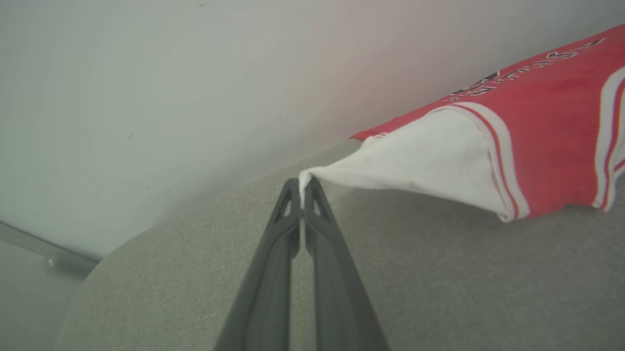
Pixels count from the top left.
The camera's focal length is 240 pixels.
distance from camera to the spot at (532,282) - 14.0cm
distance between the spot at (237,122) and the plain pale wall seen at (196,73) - 9.1cm
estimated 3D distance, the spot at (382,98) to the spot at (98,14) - 41.2cm
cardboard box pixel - Not in this picture
